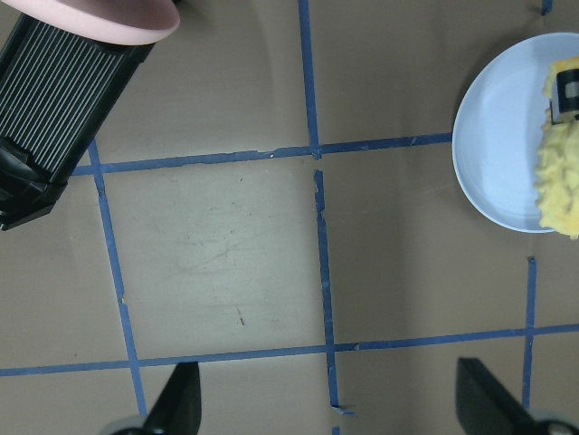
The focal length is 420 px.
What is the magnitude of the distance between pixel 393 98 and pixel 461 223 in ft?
0.53

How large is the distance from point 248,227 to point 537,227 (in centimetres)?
31.9

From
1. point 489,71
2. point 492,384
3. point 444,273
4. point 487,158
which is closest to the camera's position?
point 492,384

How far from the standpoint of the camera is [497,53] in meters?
0.43

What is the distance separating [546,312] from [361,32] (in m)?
0.39

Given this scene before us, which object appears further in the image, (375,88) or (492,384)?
(375,88)

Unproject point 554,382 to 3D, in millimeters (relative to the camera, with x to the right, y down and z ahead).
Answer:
(329, 205, 525)

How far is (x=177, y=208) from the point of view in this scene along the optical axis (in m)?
0.47

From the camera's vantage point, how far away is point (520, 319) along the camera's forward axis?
50.4 centimetres

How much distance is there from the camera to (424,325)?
0.51 meters

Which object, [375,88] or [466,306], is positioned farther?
[466,306]

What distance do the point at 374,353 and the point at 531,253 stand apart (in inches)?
8.60

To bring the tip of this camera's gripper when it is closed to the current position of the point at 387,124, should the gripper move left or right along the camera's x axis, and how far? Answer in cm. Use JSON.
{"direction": "right", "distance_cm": 9.0}

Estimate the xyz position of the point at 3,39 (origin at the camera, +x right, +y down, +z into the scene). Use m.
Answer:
(-0.294, -0.183, 0.425)

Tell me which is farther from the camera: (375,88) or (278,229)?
(278,229)

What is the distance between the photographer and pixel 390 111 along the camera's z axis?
1.463ft

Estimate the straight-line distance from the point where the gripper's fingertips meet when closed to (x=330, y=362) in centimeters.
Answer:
37.7

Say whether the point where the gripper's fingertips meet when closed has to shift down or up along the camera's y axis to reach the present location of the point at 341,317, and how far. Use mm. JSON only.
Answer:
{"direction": "down", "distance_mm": 60}

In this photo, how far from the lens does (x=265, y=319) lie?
50.3cm

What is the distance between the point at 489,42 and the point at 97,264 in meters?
0.49

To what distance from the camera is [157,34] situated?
32.3cm

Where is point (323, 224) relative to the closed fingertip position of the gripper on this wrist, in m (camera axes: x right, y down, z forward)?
(0.023, -0.052, 0.315)

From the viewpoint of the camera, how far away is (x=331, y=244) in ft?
1.58

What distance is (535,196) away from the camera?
0.46m

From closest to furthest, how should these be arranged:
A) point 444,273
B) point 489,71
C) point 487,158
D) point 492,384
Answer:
point 492,384
point 489,71
point 487,158
point 444,273

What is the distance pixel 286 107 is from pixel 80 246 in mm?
282

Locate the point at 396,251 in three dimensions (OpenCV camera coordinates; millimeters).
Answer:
(121, 37, 483)
